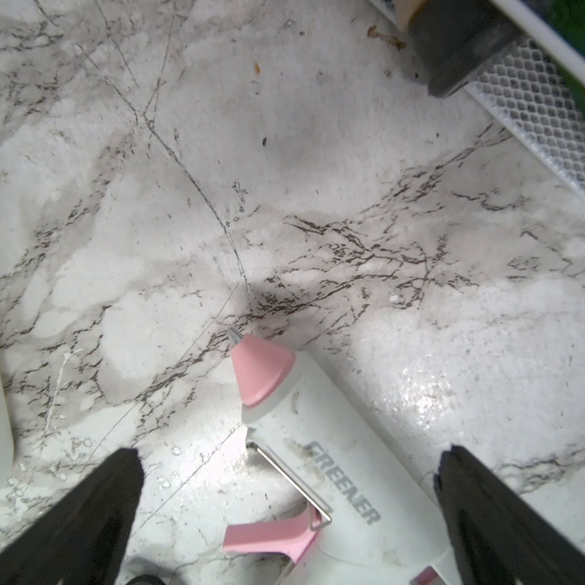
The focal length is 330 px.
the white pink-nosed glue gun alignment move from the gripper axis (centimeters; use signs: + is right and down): (3.3, 6.5)
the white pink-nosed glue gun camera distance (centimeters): 14.1
